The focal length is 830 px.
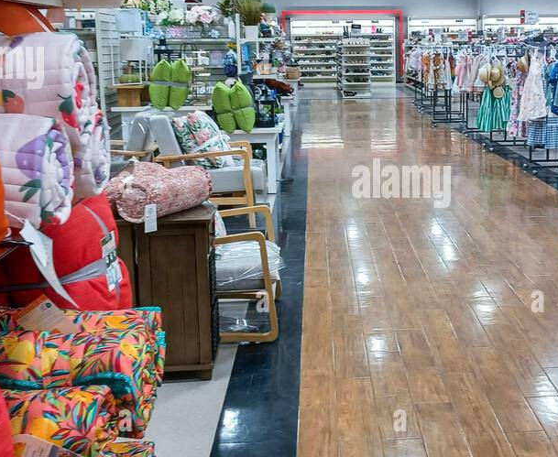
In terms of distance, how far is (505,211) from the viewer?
7657mm

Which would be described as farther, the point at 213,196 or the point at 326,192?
the point at 326,192

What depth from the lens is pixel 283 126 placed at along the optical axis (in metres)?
8.78

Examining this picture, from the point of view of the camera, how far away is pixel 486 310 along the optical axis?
195 inches

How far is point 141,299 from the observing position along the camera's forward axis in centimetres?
402

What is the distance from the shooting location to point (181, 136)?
5.55 metres

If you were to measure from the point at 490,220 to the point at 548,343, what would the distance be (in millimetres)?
3140

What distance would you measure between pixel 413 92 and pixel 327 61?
4518mm

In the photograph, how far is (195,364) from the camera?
13.5 ft

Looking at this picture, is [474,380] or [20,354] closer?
[20,354]

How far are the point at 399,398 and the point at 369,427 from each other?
317mm

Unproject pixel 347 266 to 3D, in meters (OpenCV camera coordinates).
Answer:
(0.51, 0.28, 6.11)

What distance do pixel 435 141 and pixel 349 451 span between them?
32.9 ft

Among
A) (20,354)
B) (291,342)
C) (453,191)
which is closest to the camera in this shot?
(20,354)

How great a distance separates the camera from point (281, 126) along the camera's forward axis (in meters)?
7.96

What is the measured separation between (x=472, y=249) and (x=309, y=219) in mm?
1848

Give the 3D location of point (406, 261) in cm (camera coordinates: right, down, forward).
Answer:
(96, 25, 619)

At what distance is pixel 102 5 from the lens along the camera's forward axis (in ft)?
6.85

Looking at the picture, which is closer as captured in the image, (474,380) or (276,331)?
(474,380)

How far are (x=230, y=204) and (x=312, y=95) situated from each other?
18.8 m

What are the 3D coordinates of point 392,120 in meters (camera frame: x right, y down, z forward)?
(2.26, -2.15, 16.28)

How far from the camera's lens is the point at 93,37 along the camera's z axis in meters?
5.70

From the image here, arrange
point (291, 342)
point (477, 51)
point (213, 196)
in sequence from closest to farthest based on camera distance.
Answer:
point (291, 342), point (213, 196), point (477, 51)
